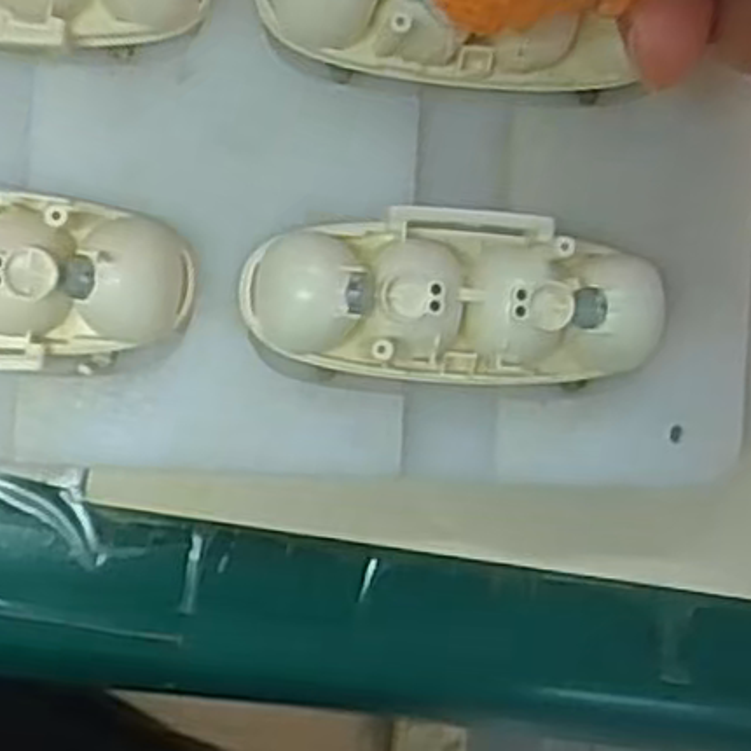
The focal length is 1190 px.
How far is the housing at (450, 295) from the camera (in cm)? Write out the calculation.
Edge pixels: (238, 282), (665, 311)
True size ≈ 6.4 cm
Apparent size = √((665 − 238)² + (311 − 282)²) = 428 px
Distance = focal length × true size / apparent size = 1190 × 6.4 / 428 = 17.8 cm
